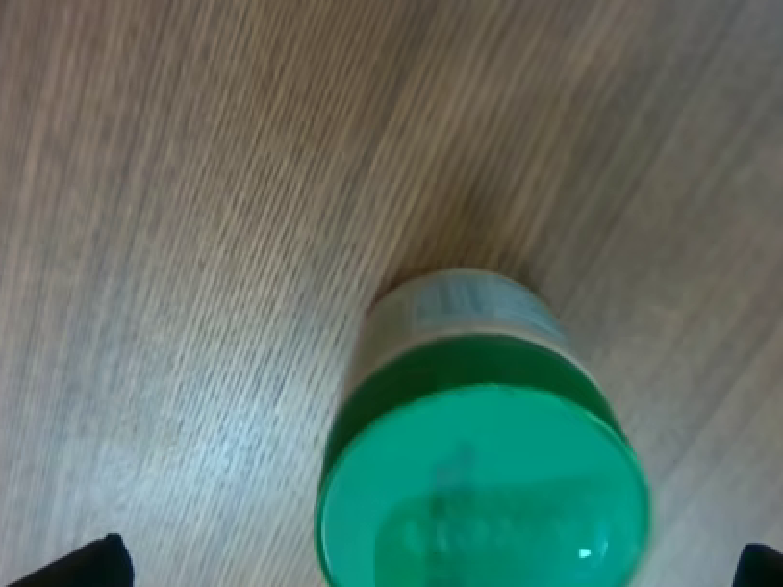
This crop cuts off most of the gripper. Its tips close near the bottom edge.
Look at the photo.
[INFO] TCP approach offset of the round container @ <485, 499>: 0.024 meters.
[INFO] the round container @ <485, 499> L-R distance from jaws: 0.010 meters right.
